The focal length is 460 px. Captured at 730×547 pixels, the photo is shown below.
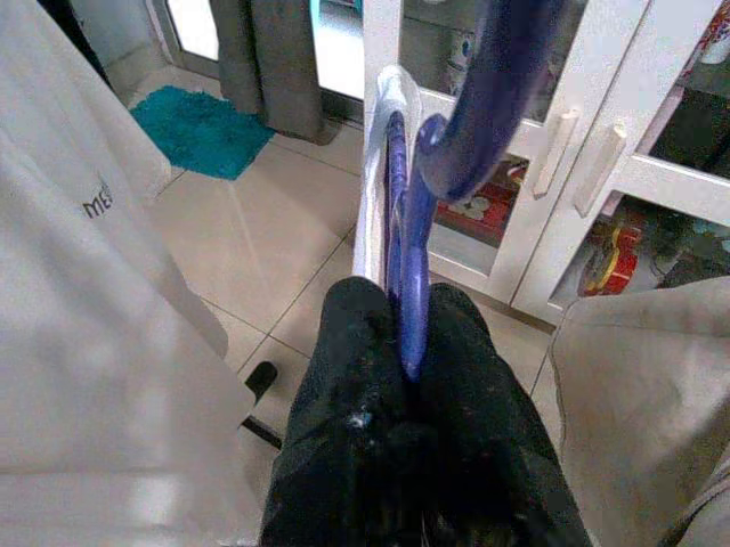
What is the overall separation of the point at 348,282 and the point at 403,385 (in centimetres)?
2.4

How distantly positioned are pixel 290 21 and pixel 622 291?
862 millimetres

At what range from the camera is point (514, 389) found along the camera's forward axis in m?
0.066

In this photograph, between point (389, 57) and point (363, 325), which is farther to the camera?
point (389, 57)

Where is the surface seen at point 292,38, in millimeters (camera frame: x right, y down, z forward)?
(-159, -509, 1026)

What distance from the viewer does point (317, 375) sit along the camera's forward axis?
66mm

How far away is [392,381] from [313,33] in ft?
3.746

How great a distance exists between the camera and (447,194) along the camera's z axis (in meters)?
0.059

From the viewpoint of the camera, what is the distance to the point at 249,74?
3.686 ft

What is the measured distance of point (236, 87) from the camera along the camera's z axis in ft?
3.765

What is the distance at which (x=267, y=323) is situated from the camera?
38.34 inches

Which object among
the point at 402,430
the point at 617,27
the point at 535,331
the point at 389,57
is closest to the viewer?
the point at 402,430

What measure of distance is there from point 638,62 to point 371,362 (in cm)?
59.5

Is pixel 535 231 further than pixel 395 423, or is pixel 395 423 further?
pixel 535 231

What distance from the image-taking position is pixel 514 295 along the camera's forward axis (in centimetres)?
89.6

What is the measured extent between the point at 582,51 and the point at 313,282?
68.2cm

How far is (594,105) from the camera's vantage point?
22.30 inches

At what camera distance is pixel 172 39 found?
4.744 feet

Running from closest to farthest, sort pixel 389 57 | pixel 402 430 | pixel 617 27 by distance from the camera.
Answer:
1. pixel 402 430
2. pixel 617 27
3. pixel 389 57

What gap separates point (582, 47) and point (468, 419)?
0.595m

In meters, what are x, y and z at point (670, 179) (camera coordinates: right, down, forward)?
(0.392, -0.111, 0.586)

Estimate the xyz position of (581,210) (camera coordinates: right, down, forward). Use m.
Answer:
(0.320, -0.083, 0.676)

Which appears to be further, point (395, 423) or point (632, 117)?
point (632, 117)
